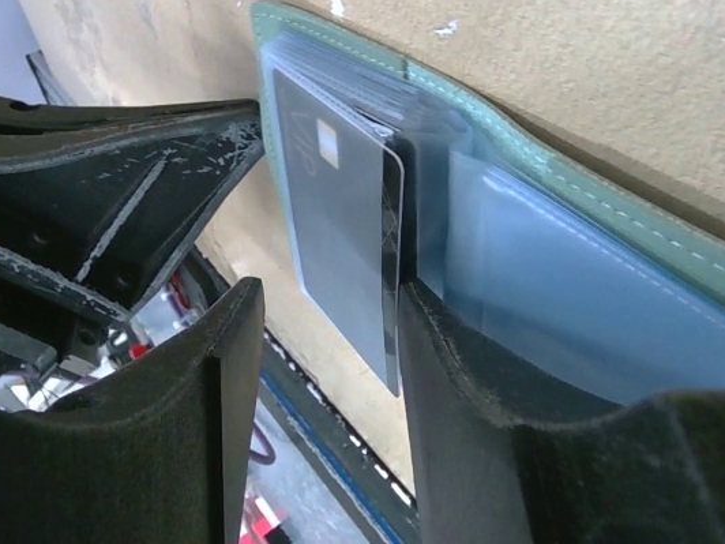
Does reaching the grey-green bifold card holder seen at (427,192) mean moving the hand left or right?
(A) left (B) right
(B) right
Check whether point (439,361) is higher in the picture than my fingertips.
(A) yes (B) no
(B) no
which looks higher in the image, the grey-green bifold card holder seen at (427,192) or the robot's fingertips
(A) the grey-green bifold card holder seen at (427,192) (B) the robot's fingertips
(A) the grey-green bifold card holder seen at (427,192)
